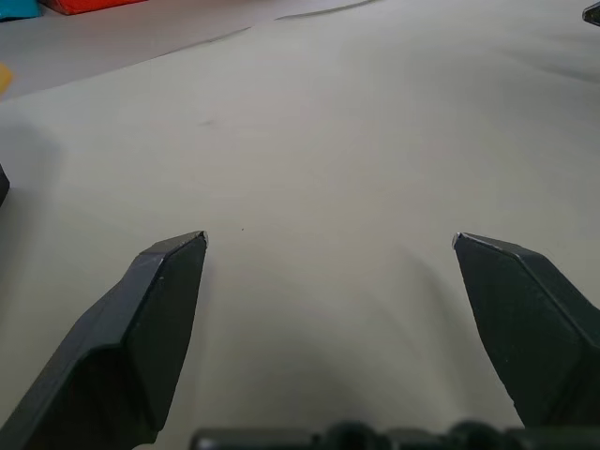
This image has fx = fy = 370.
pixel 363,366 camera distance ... 0.10m
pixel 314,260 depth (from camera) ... 0.13m
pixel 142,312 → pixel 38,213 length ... 0.11m
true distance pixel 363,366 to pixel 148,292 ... 0.06m
